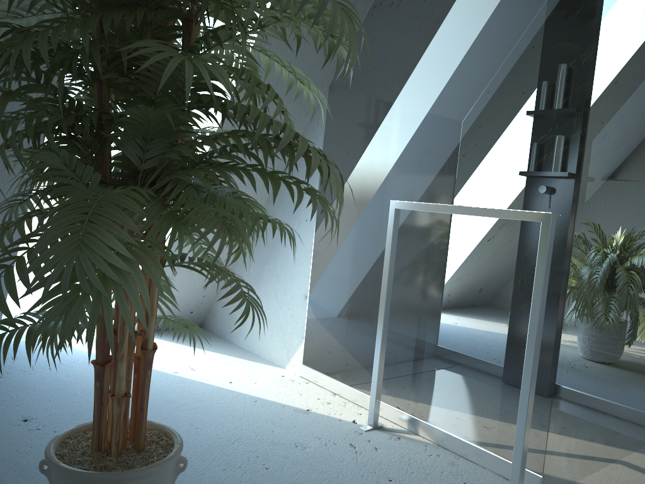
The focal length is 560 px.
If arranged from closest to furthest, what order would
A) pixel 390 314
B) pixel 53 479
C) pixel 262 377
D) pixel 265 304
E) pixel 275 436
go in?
pixel 53 479 → pixel 275 436 → pixel 390 314 → pixel 262 377 → pixel 265 304

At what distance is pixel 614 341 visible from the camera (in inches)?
99.2

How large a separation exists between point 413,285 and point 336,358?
0.56 m

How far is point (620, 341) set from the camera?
2.50 m

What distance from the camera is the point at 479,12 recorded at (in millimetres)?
1933

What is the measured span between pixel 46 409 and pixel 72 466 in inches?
39.3

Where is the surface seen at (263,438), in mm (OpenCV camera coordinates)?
(-203, 679, 1927)

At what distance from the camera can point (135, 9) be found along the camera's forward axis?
1036 millimetres

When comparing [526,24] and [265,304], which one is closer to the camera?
[526,24]

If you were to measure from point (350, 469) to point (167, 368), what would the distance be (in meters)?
1.15

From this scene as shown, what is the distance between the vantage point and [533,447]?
174cm

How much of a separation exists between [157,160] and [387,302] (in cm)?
119

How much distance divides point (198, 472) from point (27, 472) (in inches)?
18.5

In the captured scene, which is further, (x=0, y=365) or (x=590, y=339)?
(x=590, y=339)

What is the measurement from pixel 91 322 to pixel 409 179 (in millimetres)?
1597

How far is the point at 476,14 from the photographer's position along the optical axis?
1.94 meters

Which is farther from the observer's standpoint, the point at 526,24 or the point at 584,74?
the point at 526,24

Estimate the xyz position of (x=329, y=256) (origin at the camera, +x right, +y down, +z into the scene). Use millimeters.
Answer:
(30, 67, 2517)

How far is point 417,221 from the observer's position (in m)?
2.12

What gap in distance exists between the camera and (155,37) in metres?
1.15

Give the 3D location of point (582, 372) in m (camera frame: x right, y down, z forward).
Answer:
(1.22, 0.61, 2.63)

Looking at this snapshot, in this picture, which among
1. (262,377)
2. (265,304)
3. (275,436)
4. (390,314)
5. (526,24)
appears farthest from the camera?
(265,304)

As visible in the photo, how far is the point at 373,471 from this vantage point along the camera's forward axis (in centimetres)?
177
